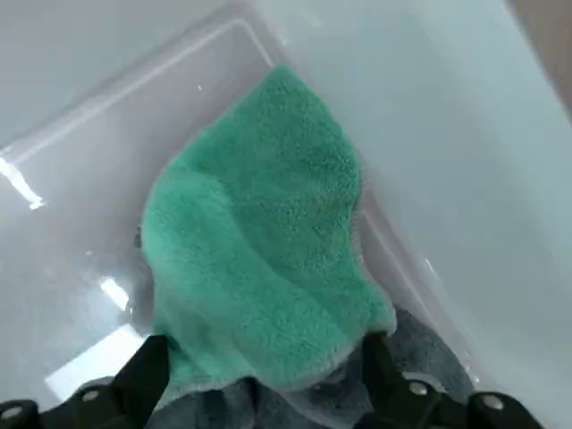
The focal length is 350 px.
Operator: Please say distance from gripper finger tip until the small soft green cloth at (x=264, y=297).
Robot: approximately 1.6 in
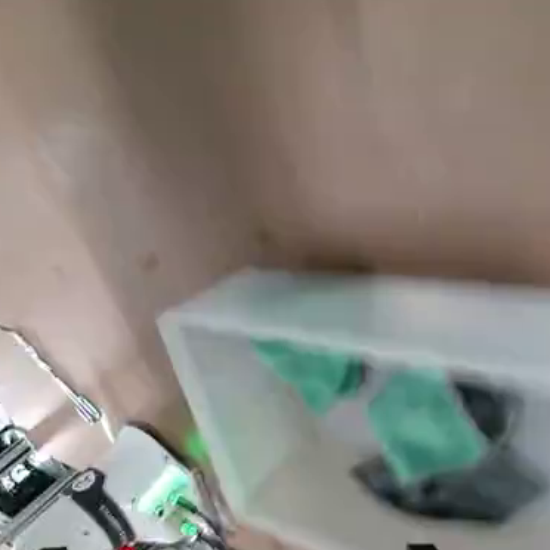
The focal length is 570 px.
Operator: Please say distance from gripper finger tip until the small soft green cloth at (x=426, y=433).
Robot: approximately 11.6 in
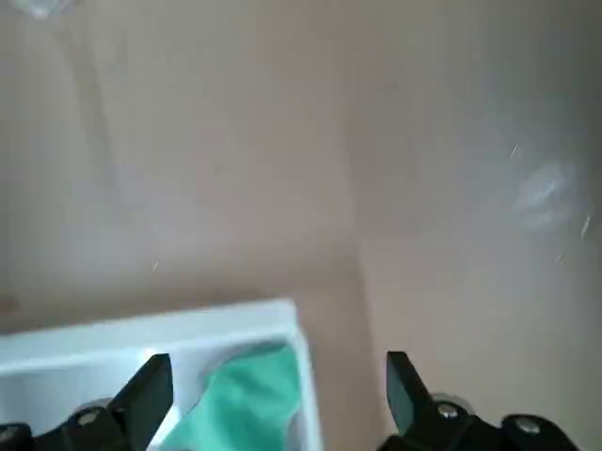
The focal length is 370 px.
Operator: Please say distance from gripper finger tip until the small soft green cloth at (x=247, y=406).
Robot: approximately 7.8 in
